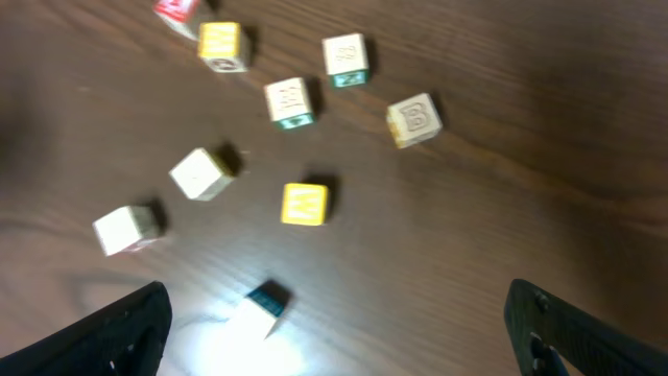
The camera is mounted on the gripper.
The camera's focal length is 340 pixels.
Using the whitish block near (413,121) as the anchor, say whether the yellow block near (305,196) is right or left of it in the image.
left

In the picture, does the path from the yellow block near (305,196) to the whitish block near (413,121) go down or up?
up

